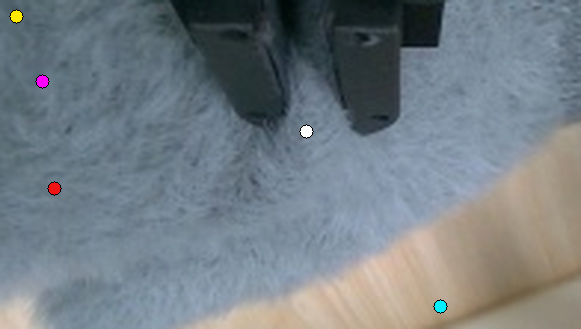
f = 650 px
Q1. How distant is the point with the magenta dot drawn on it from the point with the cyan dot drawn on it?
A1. 16.5 centimetres.

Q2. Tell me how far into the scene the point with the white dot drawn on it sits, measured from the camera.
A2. 13.1 centimetres.

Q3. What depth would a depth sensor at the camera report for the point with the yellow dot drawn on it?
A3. 11.7 centimetres.

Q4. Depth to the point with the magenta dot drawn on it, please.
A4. 12.7 centimetres.

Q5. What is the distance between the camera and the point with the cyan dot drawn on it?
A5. 23.8 centimetres.

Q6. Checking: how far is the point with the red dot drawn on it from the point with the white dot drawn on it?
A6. 5.9 centimetres.

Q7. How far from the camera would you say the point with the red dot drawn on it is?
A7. 15.1 centimetres.

